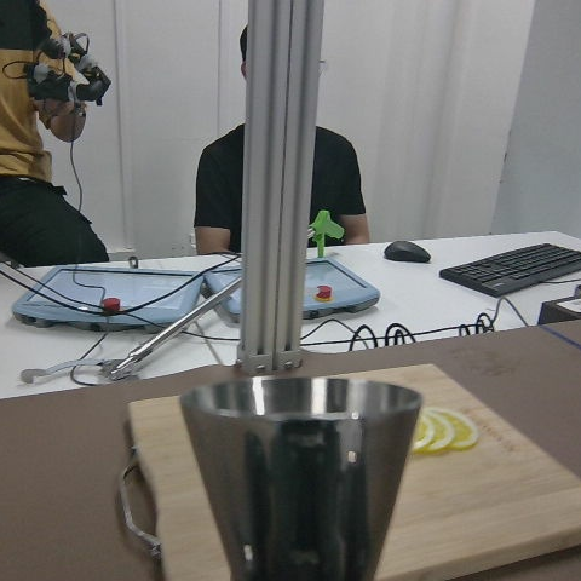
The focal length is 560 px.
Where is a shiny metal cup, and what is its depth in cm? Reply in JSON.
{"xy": [301, 456], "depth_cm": 9.0}
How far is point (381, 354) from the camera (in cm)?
66.6
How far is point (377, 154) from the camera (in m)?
2.773
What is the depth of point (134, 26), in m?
2.193
